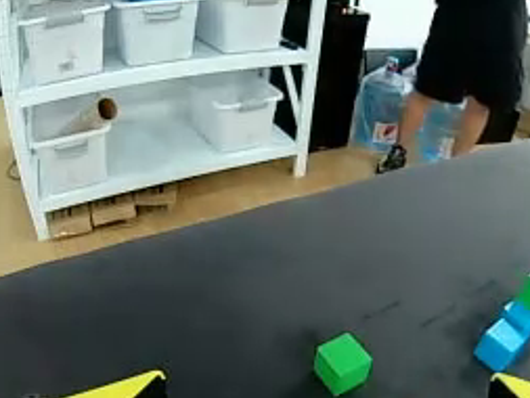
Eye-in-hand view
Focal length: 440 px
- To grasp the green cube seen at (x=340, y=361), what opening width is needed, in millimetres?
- 39 millimetres, roughly.
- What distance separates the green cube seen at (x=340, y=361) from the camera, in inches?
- The depth is 12.0 inches.
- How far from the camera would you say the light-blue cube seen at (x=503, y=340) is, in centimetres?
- Roughly 33.4 centimetres.
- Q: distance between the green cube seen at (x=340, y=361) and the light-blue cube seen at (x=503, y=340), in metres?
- Just about 0.140 metres.
